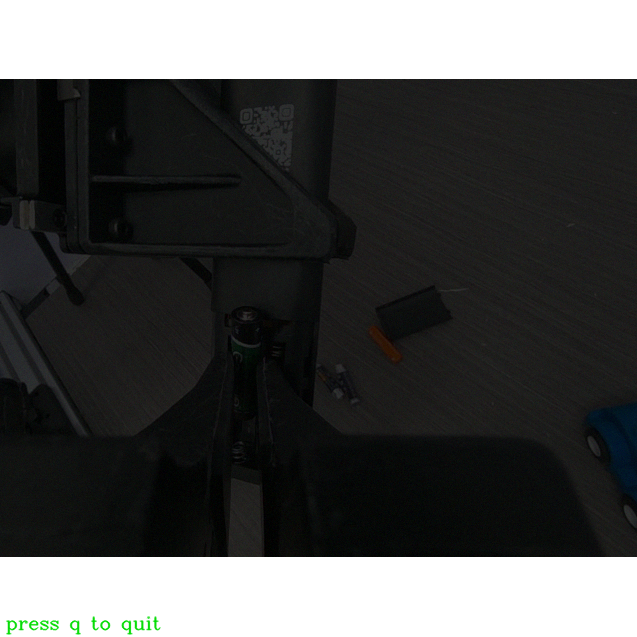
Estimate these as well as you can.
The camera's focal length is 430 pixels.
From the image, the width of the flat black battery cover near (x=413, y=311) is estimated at 3.7 cm.
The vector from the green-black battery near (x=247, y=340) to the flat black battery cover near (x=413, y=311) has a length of 32.2 cm.
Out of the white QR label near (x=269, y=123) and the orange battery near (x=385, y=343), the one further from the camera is the orange battery.
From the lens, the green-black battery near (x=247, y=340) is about 13.8 cm away.
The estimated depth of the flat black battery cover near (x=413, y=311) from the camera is 41.8 cm.
